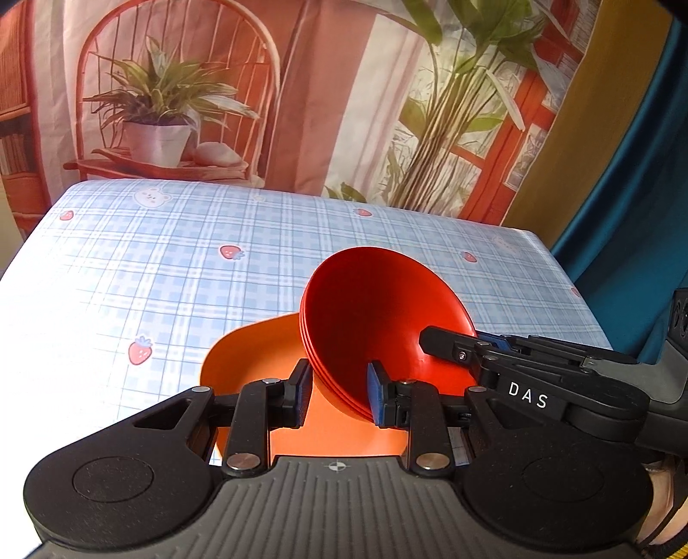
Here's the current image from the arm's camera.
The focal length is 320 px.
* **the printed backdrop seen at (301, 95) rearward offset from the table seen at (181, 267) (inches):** 5.0
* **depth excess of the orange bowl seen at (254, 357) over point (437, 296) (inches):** 2.2
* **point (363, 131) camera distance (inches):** 20.3
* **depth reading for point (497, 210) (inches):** 24.2
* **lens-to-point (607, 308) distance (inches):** 18.4
